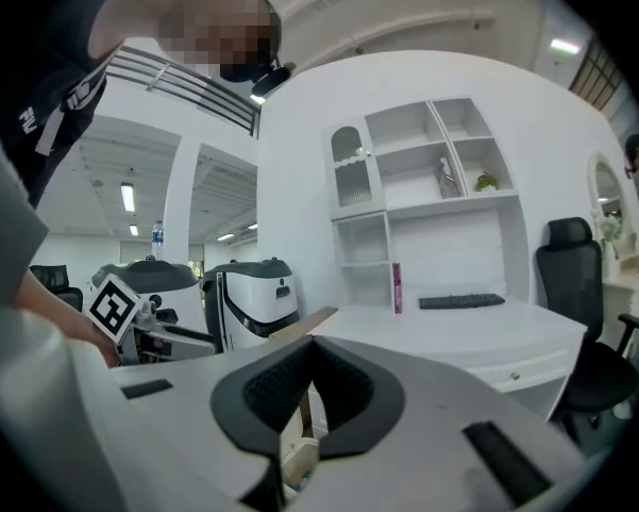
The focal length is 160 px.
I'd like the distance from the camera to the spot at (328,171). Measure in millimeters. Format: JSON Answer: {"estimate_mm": 926}
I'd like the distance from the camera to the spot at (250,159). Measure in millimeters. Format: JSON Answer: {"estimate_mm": 1868}
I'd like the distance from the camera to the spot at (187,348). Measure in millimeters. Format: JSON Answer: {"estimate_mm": 160}
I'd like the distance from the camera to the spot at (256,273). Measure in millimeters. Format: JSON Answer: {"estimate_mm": 1019}
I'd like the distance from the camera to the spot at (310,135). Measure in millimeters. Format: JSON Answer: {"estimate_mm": 1427}
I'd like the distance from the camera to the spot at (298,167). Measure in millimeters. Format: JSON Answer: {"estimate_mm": 1508}
